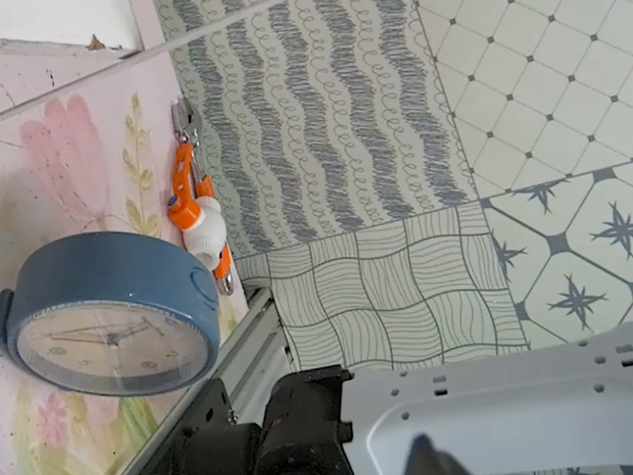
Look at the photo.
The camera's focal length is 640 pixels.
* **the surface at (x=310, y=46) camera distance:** 75.0 centimeters.
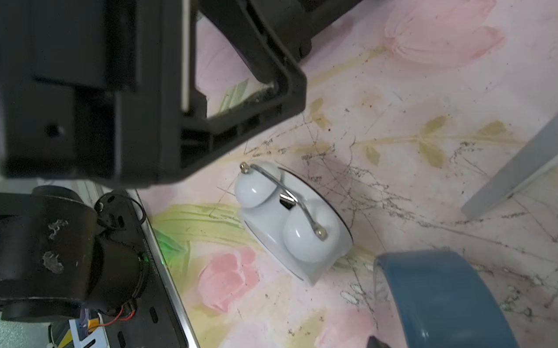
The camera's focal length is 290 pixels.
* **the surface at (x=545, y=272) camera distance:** 22.5 centimeters.
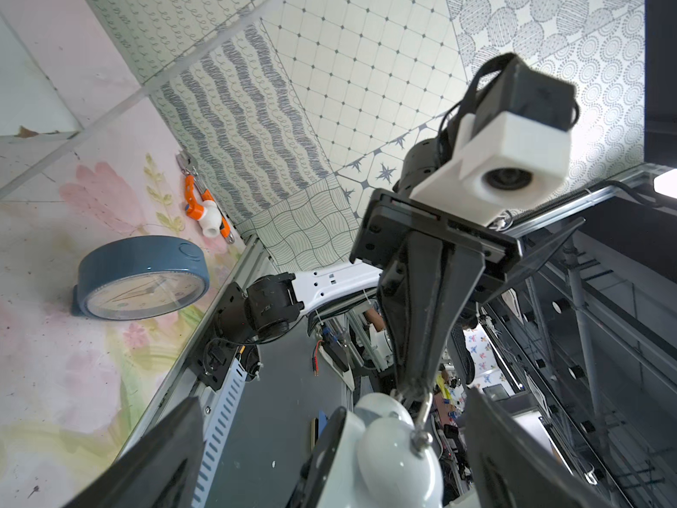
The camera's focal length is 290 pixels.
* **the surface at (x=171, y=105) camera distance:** 65.2 centimeters.
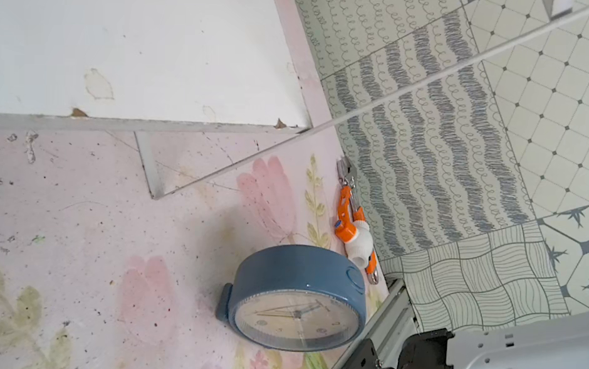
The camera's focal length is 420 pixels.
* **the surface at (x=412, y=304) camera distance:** 79.7 centimeters.
